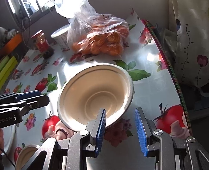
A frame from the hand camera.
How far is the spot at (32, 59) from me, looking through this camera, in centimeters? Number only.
60.3
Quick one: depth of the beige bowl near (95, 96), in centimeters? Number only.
22.5
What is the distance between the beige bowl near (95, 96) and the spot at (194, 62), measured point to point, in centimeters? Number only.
34.0
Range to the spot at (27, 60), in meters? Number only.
0.592
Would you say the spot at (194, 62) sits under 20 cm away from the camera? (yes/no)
No.
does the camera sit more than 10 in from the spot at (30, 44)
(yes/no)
Yes.
